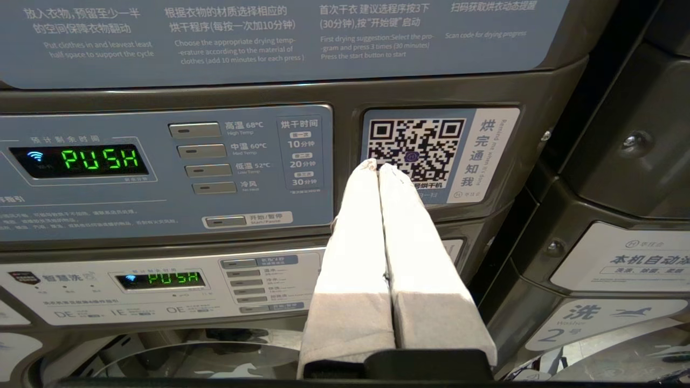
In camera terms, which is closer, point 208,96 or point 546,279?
point 208,96

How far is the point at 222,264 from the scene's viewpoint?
0.29 meters

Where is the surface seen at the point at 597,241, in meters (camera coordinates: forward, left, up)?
(0.329, -0.235, -0.041)

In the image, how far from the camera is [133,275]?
11.47 inches

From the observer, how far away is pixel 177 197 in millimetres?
232

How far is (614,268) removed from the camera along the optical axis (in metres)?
0.35

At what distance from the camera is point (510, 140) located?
9.29 inches

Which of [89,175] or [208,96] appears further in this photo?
[89,175]

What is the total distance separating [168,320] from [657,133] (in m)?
0.44

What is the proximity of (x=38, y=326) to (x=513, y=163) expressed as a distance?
45.7 centimetres

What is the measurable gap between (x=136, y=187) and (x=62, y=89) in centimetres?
6.8

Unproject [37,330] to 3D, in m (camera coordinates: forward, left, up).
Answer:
(0.348, 0.307, -0.132)

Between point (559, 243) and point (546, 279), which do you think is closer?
point (559, 243)

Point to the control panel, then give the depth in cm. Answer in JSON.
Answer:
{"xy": [161, 172], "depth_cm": 21.7}

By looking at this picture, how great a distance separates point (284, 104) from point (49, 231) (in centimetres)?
19.6

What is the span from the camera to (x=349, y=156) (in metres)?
0.23

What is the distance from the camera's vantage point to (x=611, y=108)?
0.885 feet

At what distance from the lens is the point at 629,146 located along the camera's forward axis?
26.7 centimetres
